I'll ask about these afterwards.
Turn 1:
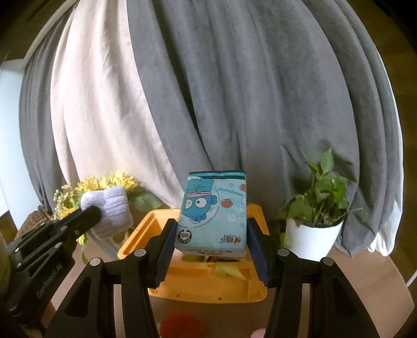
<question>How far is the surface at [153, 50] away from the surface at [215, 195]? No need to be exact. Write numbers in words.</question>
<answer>Forty centimetres</answer>
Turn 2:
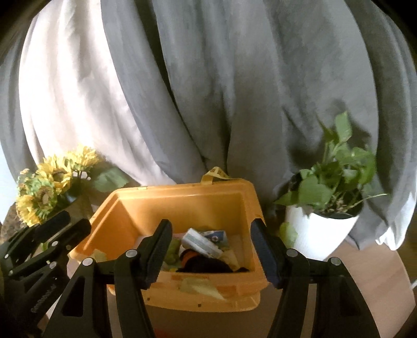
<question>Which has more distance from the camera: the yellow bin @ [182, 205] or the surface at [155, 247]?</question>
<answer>The yellow bin @ [182, 205]</answer>
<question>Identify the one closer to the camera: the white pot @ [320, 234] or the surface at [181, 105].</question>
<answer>The white pot @ [320, 234]</answer>
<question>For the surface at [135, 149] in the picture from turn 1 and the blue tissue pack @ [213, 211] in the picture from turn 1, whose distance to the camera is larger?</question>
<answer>The surface at [135, 149] in the picture from turn 1</answer>
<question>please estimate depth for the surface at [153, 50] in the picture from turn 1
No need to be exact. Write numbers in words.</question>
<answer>Twenty-eight centimetres</answer>
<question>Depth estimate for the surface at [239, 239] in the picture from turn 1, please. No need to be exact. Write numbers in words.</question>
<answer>Nine centimetres</answer>
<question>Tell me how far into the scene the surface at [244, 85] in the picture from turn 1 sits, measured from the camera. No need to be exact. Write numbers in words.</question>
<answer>Twenty-eight centimetres</answer>
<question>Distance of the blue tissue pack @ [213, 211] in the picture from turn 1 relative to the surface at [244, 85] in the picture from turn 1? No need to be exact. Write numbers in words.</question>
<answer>Twenty-nine centimetres</answer>
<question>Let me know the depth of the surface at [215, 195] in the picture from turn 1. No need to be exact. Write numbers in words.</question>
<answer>Twelve centimetres</answer>
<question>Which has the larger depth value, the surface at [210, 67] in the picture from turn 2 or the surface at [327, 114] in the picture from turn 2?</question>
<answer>The surface at [210, 67] in the picture from turn 2</answer>
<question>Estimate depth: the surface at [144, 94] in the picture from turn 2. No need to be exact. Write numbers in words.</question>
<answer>Twenty-four centimetres</answer>
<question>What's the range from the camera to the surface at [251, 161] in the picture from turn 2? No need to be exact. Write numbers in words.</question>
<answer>Twenty-eight centimetres</answer>
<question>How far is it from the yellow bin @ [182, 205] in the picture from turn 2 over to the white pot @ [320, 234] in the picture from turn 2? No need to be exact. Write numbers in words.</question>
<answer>Twenty-four centimetres</answer>
